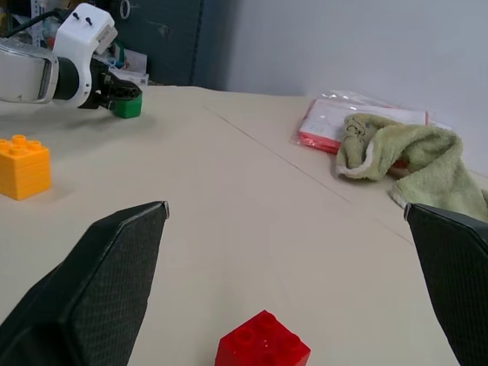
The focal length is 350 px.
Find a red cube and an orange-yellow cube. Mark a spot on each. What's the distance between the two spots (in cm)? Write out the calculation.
Red cube: at (262, 357), depth ≈ 15.1 cm
Orange-yellow cube: at (20, 159), depth ≈ 25.8 cm
Offset across the image ≈ 20.9 cm
Depth offset = 25.8 - 15.1 = 10.7 cm
Total distance = √(offset across the image² + depth offset²) = √(20.9² + 10.7²) = 23.5 cm
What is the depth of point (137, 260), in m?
0.079
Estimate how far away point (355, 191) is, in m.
0.442
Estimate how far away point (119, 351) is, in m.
0.068
